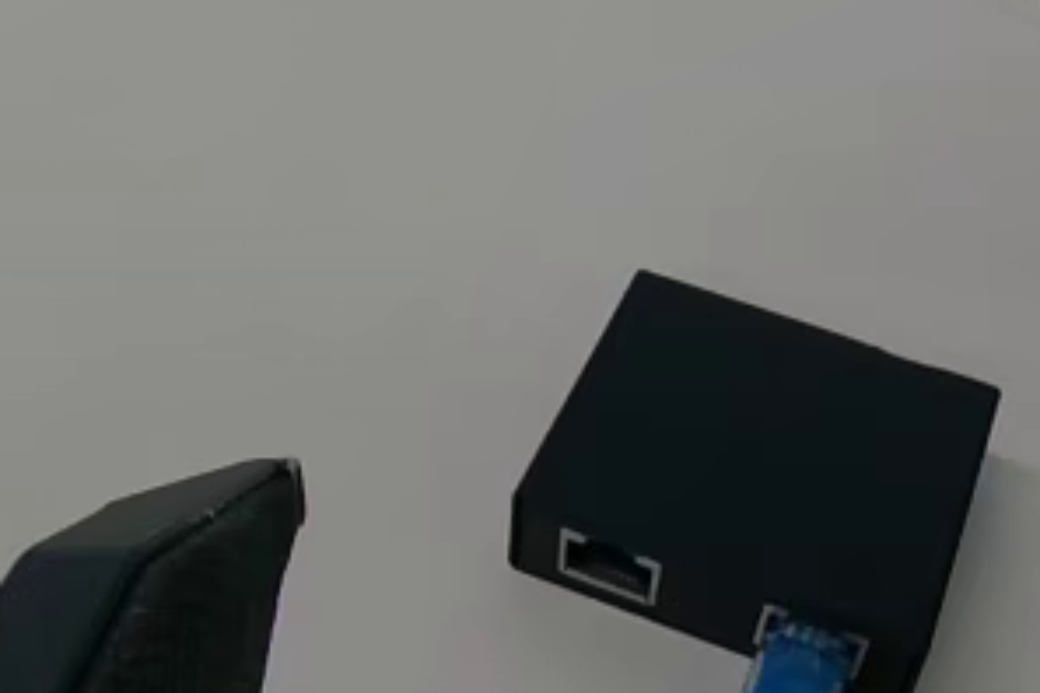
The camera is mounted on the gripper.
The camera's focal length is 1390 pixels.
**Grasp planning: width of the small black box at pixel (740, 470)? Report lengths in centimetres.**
4.9

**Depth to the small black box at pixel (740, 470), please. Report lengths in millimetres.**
164

